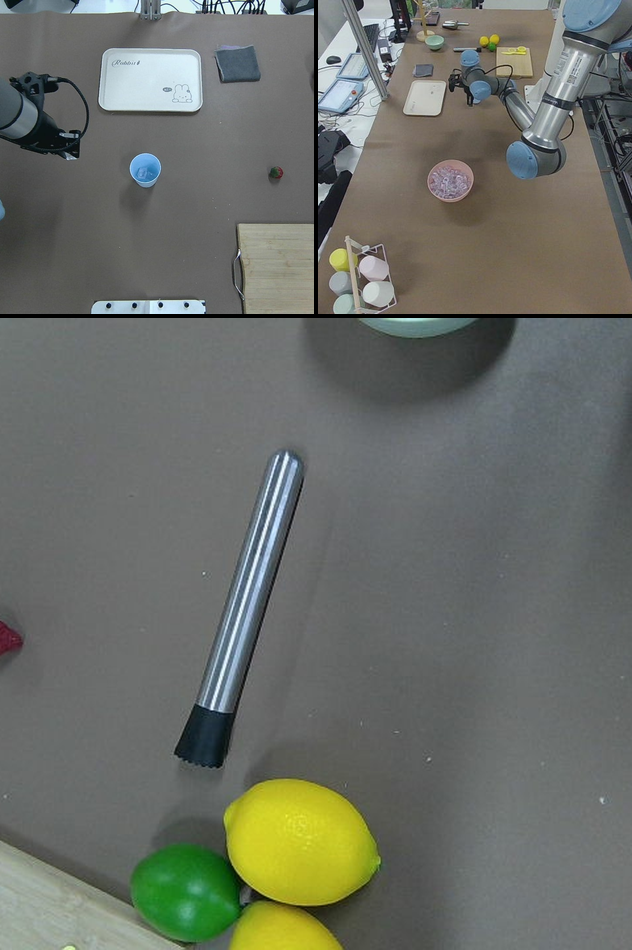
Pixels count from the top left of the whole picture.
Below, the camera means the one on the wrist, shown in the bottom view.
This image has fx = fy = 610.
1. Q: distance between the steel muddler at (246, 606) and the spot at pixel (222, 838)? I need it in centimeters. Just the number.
15
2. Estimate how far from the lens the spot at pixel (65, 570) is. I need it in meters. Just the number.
0.43
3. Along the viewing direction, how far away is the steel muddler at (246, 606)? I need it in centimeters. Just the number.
38
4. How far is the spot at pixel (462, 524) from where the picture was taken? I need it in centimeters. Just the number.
38
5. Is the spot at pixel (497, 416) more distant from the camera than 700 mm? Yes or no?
No.
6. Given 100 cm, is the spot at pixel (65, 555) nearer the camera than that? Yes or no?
Yes.
